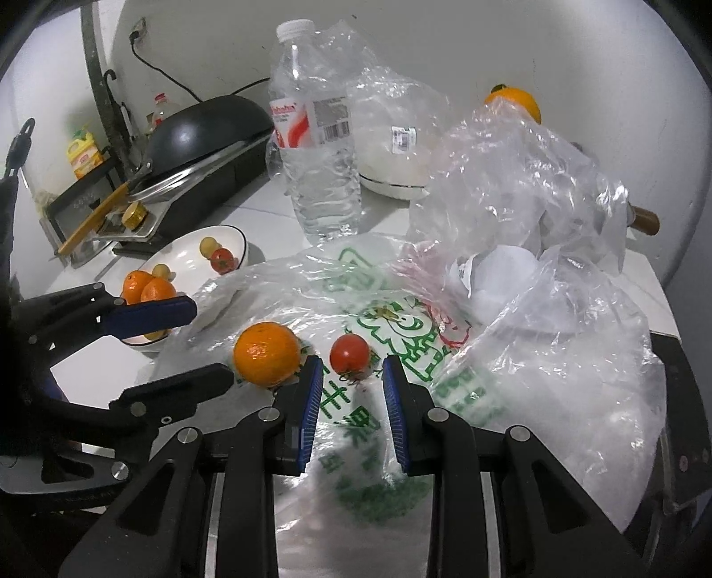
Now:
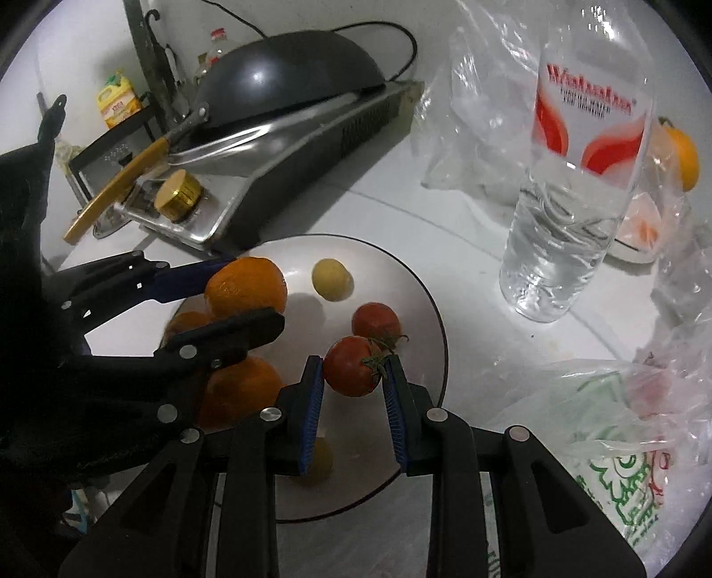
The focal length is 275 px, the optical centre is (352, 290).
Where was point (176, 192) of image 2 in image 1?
[133, 212]
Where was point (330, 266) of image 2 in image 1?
[208, 241]
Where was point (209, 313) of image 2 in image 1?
moved
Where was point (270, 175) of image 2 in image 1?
[182, 199]
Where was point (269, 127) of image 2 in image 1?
[187, 172]
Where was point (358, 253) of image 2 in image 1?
[222, 232]
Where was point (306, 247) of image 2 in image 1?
[200, 235]
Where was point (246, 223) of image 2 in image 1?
[172, 229]
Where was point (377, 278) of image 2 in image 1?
[229, 241]
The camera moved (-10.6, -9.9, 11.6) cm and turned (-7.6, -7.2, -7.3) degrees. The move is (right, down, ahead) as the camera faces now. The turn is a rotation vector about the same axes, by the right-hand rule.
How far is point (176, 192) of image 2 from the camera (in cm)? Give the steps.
In image 1: (133, 212)
Lens distortion: too large to triangulate
Estimated depth: about 15.7 cm
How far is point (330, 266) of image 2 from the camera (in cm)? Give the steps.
In image 1: (208, 241)
Lens distortion: too large to triangulate
Estimated depth: about 17.1 cm
